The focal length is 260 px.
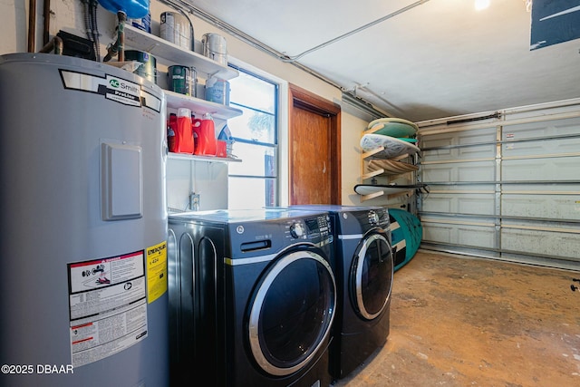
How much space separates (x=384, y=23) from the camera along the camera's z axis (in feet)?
6.61

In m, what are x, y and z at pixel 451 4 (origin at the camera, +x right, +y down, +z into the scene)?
(1.10, -1.29, 1.80)

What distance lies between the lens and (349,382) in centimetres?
157

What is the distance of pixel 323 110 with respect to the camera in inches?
124

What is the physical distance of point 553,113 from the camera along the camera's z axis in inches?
155

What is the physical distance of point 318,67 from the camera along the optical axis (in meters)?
2.79

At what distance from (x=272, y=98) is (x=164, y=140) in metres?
1.79

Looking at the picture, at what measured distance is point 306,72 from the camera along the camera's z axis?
2.88 metres

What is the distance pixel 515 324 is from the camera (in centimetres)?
225

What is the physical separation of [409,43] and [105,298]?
2.73 meters

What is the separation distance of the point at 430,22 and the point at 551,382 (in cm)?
250

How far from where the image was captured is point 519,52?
2.46m

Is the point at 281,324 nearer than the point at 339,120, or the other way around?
the point at 281,324

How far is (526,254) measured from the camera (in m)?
4.19

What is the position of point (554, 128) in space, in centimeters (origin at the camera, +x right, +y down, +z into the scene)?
(395, -97, 395)

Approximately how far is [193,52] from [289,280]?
4.87ft

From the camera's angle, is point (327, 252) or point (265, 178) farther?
point (265, 178)

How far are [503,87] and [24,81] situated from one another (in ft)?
14.6

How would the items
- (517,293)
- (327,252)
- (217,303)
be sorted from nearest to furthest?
(217,303)
(327,252)
(517,293)

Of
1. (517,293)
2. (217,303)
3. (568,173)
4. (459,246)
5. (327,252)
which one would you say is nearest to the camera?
(217,303)

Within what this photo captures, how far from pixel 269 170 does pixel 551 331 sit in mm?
2719

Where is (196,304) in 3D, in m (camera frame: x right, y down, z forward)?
(-0.40, 0.48, 1.14)

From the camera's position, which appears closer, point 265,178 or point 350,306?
point 350,306
